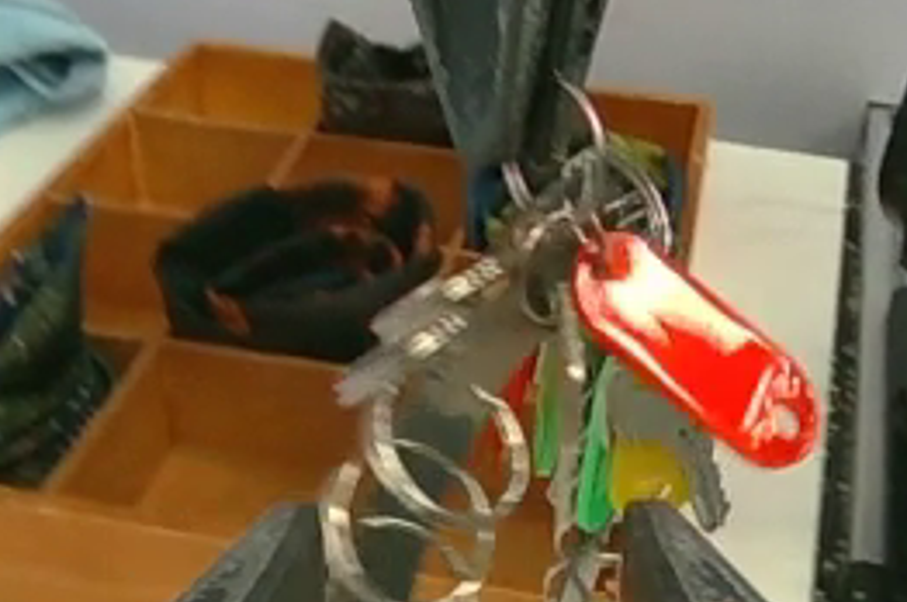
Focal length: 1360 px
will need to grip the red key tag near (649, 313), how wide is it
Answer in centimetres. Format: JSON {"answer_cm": 1.5}
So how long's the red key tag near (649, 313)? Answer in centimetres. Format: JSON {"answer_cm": 4.0}
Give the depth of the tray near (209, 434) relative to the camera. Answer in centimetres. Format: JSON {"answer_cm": 46.9}
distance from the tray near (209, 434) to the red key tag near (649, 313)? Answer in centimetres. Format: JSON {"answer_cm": 30.9}
